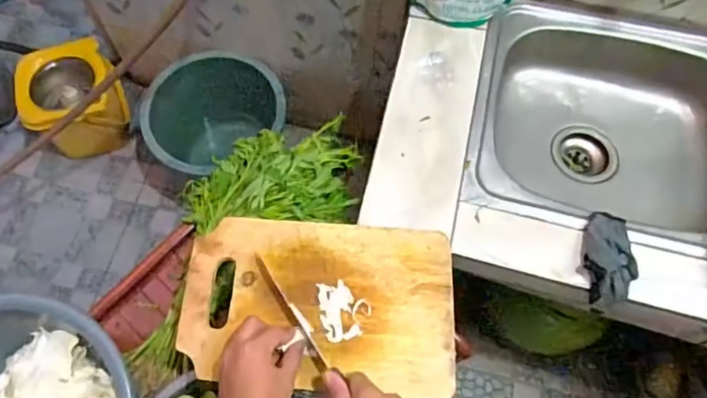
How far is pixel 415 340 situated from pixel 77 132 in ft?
4.10

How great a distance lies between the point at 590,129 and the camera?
0.98 meters

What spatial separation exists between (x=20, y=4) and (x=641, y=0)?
1636mm

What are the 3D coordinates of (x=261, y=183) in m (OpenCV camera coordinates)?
(-0.134, -0.023, 0.762)

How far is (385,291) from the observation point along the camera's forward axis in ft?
1.98

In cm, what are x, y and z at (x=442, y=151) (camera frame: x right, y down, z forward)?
(13.0, -7.1, 81.3)

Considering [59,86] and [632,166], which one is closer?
[632,166]

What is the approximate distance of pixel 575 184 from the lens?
0.97 m

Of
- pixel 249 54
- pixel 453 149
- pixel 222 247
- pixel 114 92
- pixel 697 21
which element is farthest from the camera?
pixel 114 92

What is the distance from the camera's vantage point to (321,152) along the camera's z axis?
2.734 feet

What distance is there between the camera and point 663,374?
1.28 m

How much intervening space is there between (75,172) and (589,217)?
1326mm

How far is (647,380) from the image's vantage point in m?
1.30

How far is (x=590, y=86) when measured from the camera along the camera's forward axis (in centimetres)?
100.3

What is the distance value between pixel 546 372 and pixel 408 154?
0.81 m

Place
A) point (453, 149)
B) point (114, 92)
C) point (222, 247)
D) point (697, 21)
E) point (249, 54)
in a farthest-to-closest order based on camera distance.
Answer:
point (114, 92) > point (249, 54) > point (697, 21) > point (453, 149) > point (222, 247)

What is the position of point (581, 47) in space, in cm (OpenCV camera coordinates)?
(40.2, -27.2, 99.7)

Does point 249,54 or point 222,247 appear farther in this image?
point 249,54

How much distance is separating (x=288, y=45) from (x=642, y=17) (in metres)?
0.69

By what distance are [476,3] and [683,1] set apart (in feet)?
1.10

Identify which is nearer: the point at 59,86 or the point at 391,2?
the point at 391,2

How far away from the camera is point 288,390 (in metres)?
0.52

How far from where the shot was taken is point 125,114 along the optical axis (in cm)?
147.9
